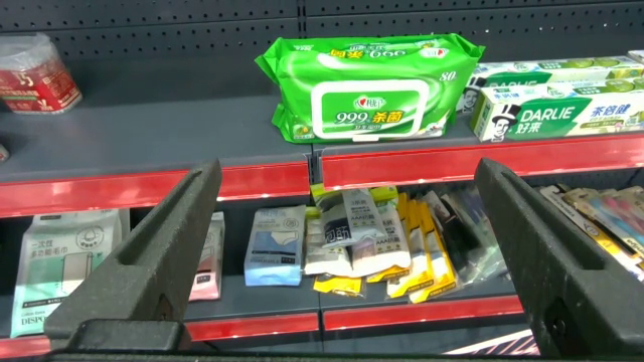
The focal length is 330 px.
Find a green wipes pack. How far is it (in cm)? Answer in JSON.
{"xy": [372, 88], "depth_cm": 27.1}
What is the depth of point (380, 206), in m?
0.74
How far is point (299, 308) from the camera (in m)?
0.65
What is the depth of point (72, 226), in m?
0.69
